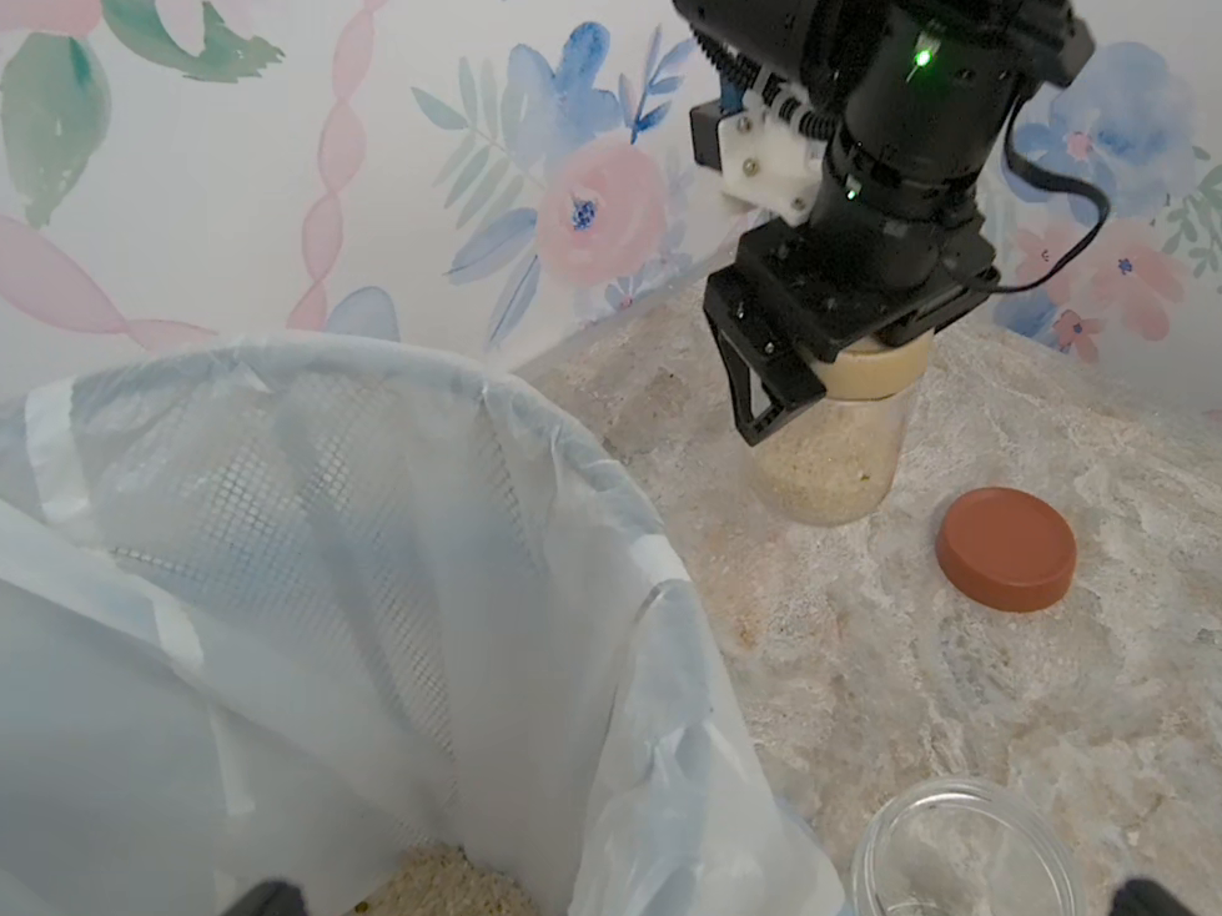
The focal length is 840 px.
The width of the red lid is 0.080 m.
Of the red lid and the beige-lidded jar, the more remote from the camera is the red lid.
